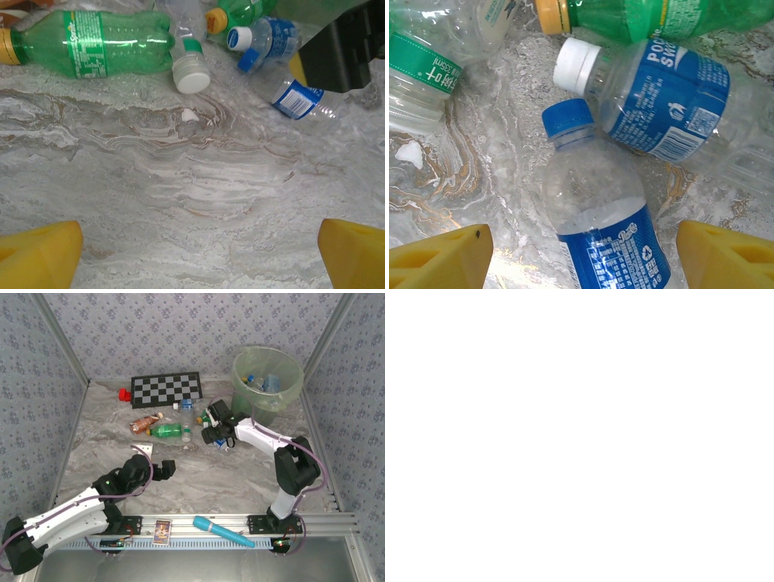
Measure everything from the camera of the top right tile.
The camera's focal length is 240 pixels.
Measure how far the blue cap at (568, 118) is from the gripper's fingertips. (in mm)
About 66 mm.

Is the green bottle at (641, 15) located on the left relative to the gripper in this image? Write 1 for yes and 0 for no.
0

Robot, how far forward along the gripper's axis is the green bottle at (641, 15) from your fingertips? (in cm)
About 7.5 cm, forward only.

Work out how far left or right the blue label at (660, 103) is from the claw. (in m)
Should be 0.036 m to the right.

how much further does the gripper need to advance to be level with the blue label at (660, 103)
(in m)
Approximately 0.040 m.

